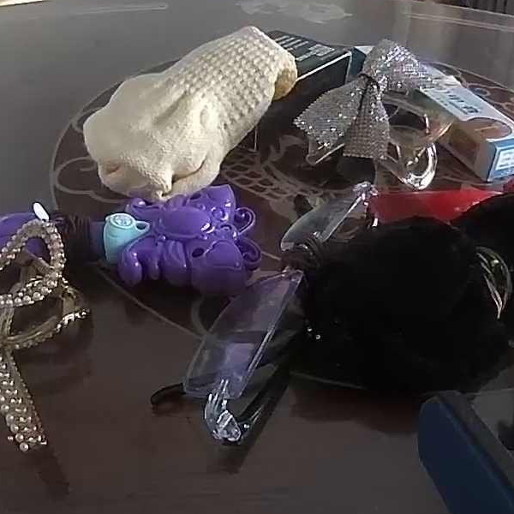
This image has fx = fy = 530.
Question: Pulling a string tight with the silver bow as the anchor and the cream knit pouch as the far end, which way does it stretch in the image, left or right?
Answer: Left

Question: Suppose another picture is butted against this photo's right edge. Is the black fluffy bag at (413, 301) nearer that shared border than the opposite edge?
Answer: Yes

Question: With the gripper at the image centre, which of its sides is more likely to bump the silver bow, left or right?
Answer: Right

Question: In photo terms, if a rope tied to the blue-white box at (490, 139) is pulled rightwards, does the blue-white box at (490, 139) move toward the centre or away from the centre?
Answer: Away from the centre

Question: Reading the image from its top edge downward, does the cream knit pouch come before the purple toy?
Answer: Yes

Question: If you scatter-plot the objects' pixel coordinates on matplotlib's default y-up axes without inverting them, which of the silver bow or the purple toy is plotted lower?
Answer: The silver bow

